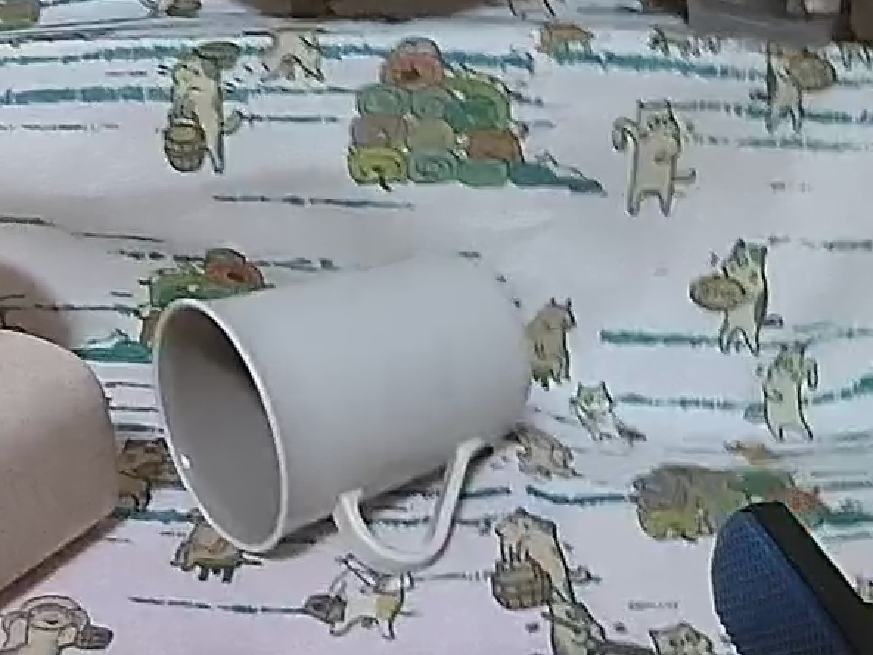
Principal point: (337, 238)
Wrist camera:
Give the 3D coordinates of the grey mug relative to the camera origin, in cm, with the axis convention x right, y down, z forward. (0.0, 4.1, 26.5)
